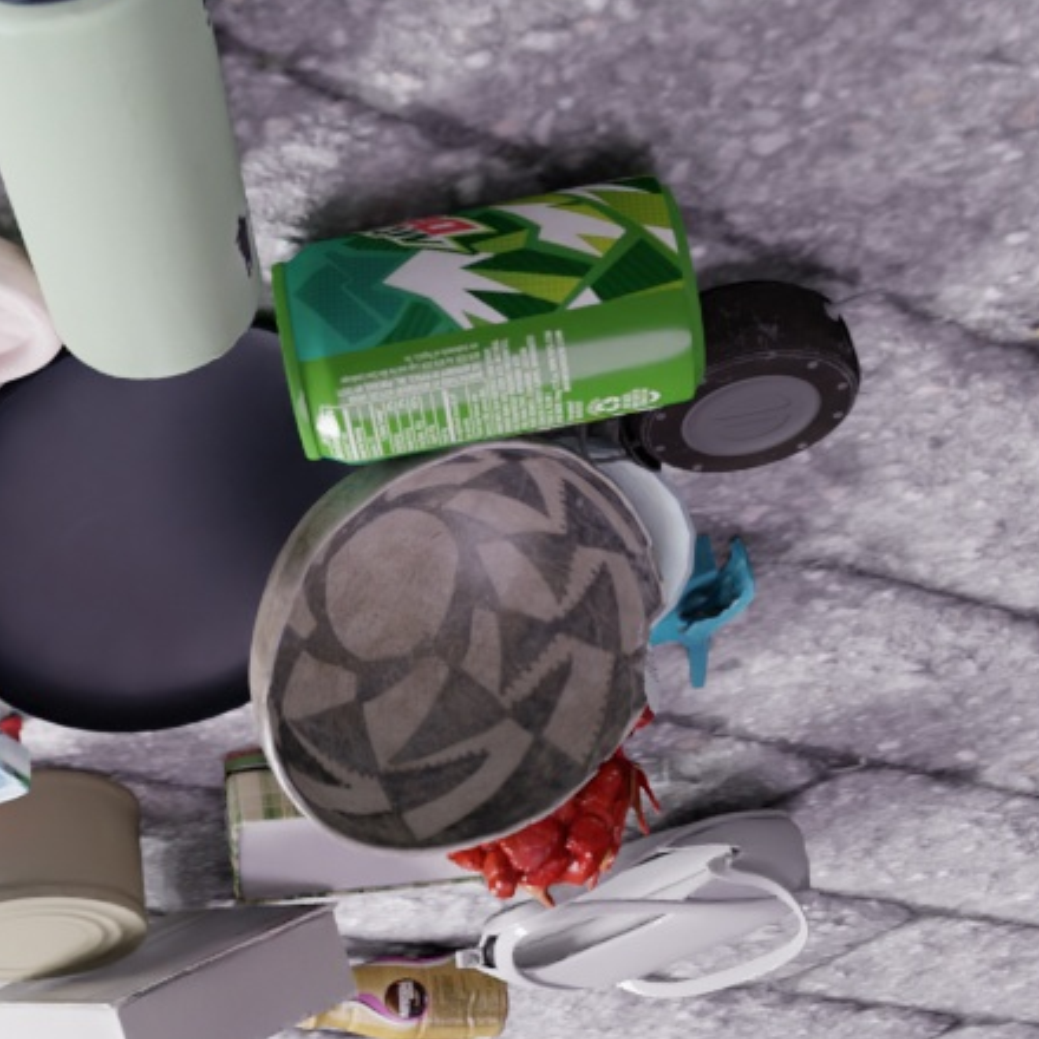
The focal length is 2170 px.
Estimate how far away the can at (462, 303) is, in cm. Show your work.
Edges: (285, 369), (697, 284)
Actual size ≈ 15.2 cm
Apparent size = sqrt((697 - 285)^2 + (369 - 284)^2) = 421 px
Distance = focal length * actual size / apparent size = 2170 * 15.2 / 421 = 78.3 cm
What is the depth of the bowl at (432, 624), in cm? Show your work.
Edges: (445, 450), (445, 856)
Actual size ≈ 16.3 cm
Apparent size = 856 - 450 = 406 px
Distance = focal length * actual size / apparent size = 2170 * 16.3 / 406 = 87.1 cm
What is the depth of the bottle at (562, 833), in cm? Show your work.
Edges: (488, 889), (651, 786)
Actual size ≈ 9.8 cm
Apparent size = sqrt((651 - 488)^2 + (889 - 786)^2) = 193 px
Distance = focal length * actual size / apparent size = 2170 * 9.8 / 193 = 110.2 cm
